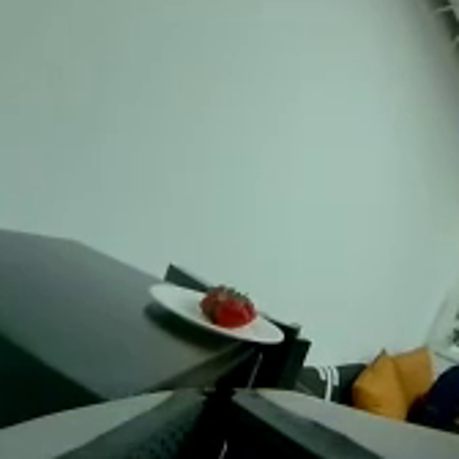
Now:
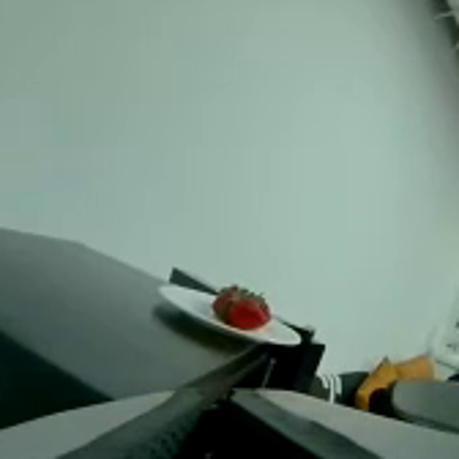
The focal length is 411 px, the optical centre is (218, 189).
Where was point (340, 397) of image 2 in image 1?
[337, 392]
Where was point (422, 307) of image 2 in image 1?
[420, 301]
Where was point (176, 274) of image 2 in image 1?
[171, 271]
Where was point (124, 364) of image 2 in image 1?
[116, 364]
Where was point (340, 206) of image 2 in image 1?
[337, 201]
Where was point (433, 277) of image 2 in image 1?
[431, 271]
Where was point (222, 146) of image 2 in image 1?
[219, 143]
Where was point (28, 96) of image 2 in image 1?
[27, 98]
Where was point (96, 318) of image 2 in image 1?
[90, 319]
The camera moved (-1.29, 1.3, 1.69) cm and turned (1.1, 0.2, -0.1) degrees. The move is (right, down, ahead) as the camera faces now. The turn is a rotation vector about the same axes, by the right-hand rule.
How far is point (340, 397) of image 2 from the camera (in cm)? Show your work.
Same point in image 1: (337, 392)
Lens distortion: too large to triangulate
Depth by eye: about 189.0 cm
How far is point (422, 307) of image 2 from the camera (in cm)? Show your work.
Same point in image 1: (420, 301)
Lens distortion: too large to triangulate
Depth by eye: about 254.2 cm
